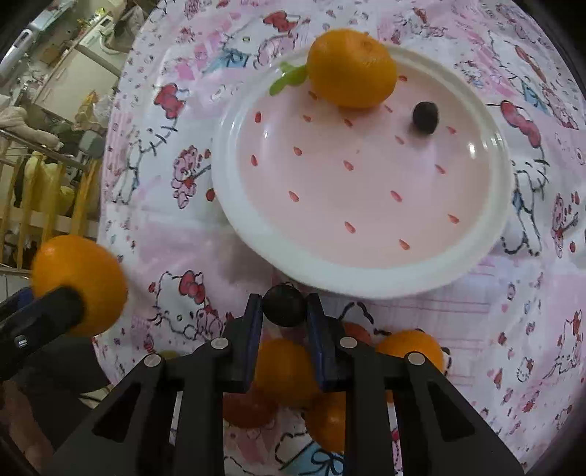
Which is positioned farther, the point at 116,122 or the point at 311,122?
the point at 116,122

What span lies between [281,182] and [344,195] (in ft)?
0.14

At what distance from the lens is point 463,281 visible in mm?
99

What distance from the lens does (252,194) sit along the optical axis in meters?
0.14

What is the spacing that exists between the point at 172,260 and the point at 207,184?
0.06 metres

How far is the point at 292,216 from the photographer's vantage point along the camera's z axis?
135mm

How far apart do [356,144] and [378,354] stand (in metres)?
0.13

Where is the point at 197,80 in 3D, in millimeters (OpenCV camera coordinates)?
(-89, -168, 174)

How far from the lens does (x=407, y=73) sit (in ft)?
0.39

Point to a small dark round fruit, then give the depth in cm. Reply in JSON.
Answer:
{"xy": [284, 306], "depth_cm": 11.6}

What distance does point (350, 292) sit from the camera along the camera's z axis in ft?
0.31

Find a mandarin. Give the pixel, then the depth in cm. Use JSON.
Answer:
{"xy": [352, 69], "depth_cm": 10.3}

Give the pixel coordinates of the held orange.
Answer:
(79, 284)

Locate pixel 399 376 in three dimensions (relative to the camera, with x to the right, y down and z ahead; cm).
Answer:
(4.1, 4.7, 6.2)

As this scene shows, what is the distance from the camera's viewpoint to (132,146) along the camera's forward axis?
0.555 ft

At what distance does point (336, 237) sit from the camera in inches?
4.95

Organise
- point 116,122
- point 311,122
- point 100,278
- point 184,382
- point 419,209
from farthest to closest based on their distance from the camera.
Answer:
point 116,122
point 311,122
point 419,209
point 100,278
point 184,382

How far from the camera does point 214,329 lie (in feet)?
0.48

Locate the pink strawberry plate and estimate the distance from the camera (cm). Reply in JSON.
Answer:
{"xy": [361, 276], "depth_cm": 10.0}

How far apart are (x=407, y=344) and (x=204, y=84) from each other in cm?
26.1

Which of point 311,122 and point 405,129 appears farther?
point 311,122
